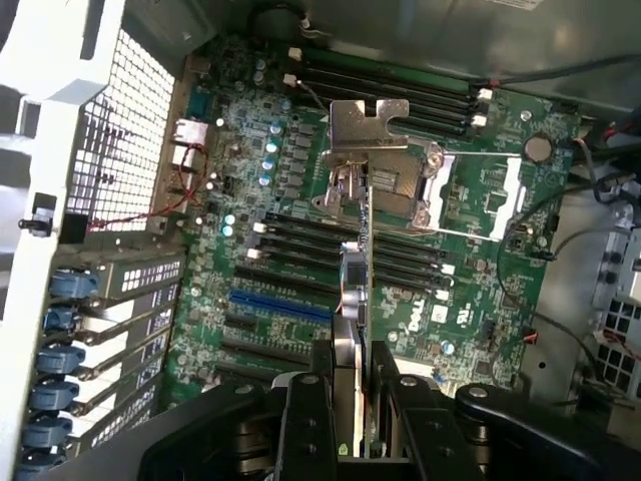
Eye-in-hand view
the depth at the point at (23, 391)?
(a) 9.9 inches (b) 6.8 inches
b

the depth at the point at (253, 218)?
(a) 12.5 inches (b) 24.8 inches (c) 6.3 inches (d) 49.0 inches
a

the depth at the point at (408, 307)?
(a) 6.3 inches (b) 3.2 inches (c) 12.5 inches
c

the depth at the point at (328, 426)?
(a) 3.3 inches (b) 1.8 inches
a

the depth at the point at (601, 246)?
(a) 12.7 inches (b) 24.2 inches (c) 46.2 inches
a

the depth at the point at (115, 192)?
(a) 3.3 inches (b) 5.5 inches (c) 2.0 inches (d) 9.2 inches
d

